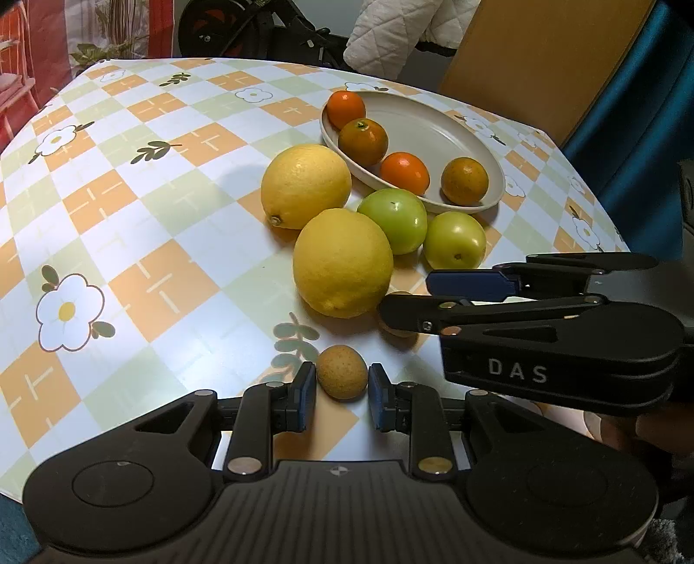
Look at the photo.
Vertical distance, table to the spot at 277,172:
44 mm
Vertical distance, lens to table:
173 mm
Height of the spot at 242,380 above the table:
0 mm
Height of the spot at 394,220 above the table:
34 mm
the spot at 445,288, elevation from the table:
28 mm
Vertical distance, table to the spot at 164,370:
0 mm
